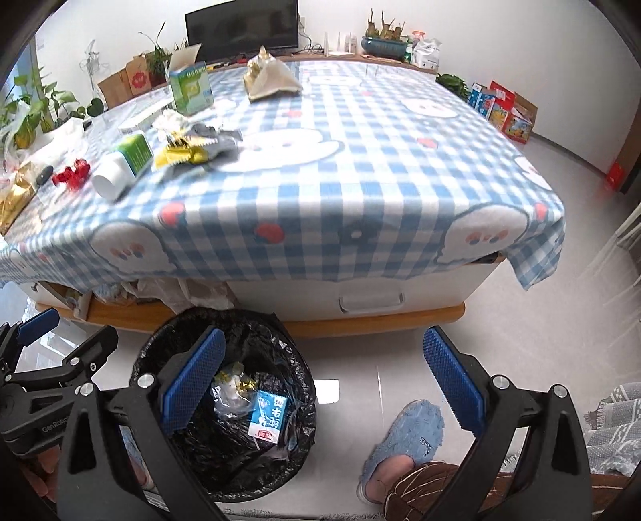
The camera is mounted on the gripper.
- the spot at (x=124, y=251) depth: 17.8 cm
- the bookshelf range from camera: bookshelf not visible
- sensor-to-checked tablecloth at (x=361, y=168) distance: 18.8 cm
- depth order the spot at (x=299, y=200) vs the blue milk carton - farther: the blue milk carton
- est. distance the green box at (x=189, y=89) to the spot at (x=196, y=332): 36.3 cm
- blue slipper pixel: (x=405, y=437)
